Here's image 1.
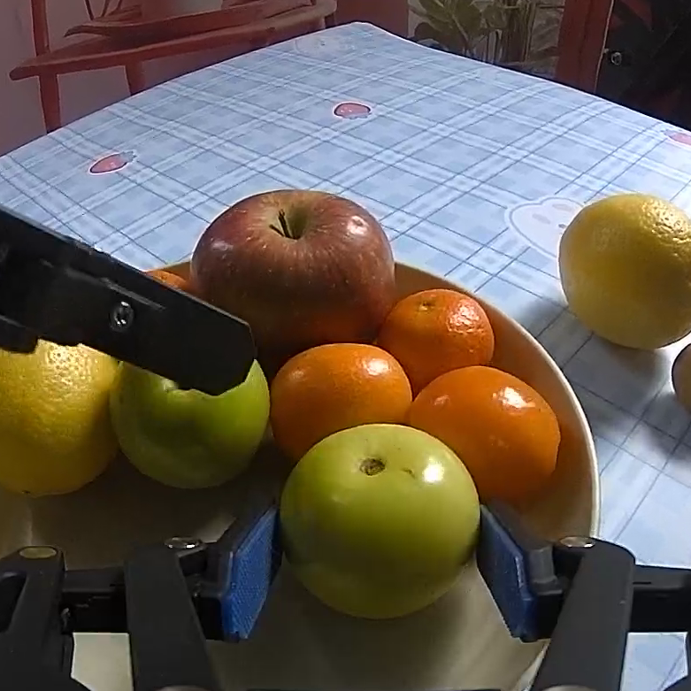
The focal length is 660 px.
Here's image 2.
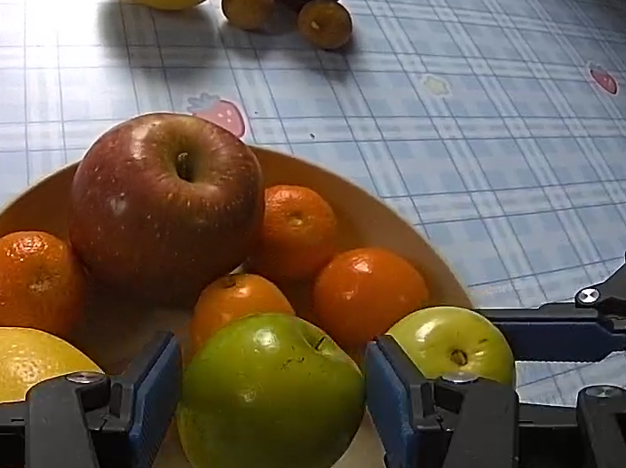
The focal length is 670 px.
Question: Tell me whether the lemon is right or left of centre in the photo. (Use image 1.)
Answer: right

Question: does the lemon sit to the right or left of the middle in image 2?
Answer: left

